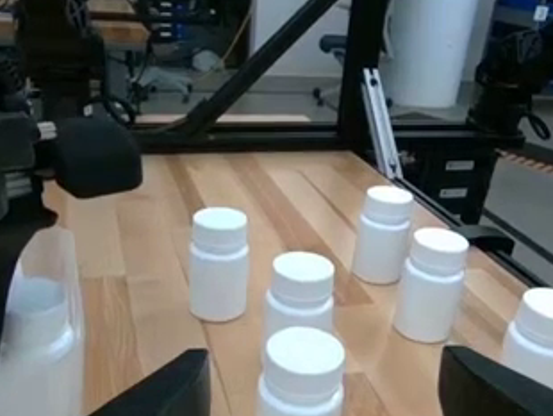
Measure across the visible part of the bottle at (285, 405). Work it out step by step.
True size ≈ 3.7 cm
Opposite edges: (257, 403), (338, 410)
Size in pixels = √((338 - 257)² + (410 - 403)²) = 81 px
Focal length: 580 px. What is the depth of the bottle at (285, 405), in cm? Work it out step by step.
Depth = focal length · true size / size in pixels = 580 · 3.7 / 81 = 26.5 cm
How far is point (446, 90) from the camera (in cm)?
446.3
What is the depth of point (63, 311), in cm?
27.5
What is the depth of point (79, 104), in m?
0.655
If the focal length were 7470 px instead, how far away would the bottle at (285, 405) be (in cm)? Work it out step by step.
Depth = focal length · true size / size in pixels = 7470 · 3.7 / 81 = 341.2 cm
